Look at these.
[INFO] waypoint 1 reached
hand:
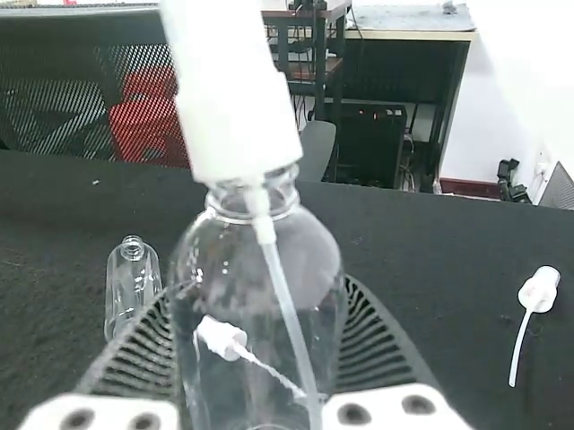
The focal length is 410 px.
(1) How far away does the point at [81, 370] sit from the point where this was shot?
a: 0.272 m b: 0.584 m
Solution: a
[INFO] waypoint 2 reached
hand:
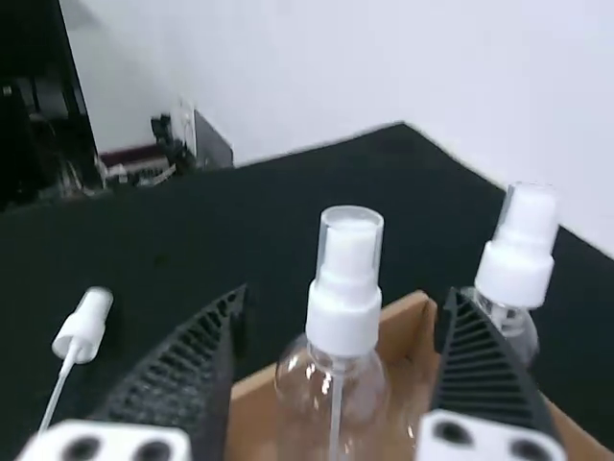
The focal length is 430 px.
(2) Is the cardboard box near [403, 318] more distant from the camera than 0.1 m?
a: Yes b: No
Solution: a
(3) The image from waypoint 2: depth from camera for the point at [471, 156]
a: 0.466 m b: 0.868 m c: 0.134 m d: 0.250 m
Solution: a
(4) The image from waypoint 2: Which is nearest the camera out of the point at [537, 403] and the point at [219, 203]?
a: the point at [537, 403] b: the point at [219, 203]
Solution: a
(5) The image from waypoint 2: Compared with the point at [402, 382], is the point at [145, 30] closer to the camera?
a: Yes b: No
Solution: b
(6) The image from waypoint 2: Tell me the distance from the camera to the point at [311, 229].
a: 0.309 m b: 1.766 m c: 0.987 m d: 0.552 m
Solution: a
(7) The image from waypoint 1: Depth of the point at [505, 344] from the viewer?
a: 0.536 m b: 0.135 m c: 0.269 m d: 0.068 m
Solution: c
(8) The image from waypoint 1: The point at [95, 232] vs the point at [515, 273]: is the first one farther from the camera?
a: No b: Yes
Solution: b
